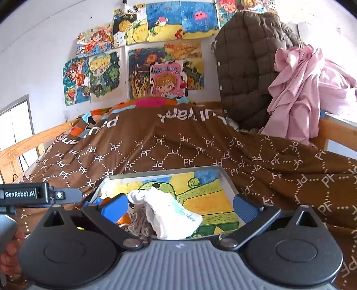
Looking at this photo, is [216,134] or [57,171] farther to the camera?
[216,134]

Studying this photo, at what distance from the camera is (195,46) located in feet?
3.21

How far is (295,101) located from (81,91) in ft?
4.30

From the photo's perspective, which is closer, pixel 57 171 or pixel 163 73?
pixel 57 171

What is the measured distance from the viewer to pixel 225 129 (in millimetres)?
591

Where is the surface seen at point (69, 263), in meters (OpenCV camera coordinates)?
(-0.037, 0.036, 0.037)

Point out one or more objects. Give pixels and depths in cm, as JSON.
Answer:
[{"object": "brown duvet", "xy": [178, 143], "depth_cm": 58.5}]

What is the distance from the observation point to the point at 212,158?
21.07 inches

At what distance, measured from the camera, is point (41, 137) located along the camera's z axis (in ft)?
1.94

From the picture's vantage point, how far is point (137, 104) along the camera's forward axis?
0.76 m

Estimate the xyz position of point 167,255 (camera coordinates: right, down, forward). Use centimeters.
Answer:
(-0.4, 3.5, 5.0)

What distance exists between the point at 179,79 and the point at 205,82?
0.18 metres

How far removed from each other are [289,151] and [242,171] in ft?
0.50

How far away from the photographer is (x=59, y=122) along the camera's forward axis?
108.7cm

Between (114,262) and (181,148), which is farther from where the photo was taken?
(181,148)

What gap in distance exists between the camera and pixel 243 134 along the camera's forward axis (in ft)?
1.89

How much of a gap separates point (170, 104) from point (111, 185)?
45.6cm

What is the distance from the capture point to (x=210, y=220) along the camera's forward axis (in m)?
0.33
